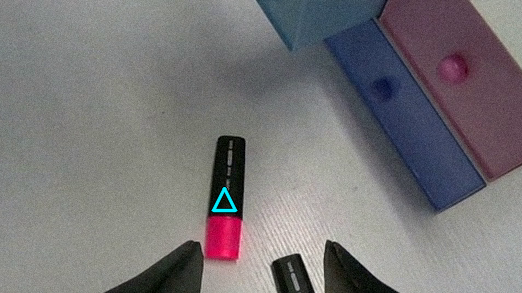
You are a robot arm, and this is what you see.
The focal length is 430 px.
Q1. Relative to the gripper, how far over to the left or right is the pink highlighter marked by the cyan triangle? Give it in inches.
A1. 1.6 inches to the left.

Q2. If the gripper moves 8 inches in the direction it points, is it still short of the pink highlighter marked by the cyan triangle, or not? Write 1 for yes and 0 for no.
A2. 0

